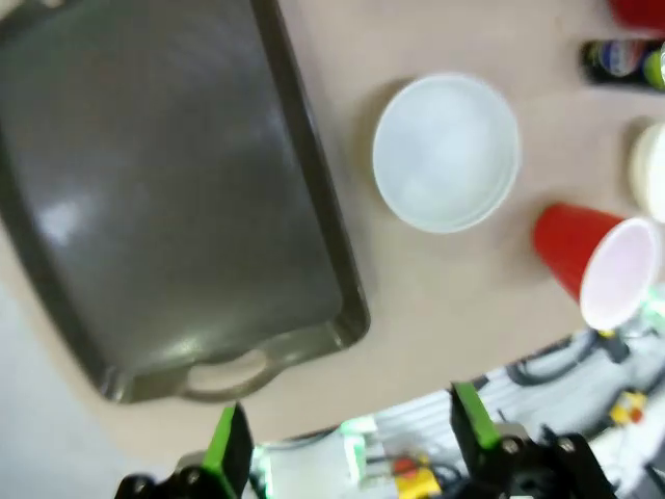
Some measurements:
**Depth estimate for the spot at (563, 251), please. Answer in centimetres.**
29.5

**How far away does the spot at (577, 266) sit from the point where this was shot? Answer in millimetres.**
268

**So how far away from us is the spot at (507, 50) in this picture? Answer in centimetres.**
28.2

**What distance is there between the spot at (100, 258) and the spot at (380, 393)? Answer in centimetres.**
32.3

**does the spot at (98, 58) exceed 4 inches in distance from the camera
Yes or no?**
yes

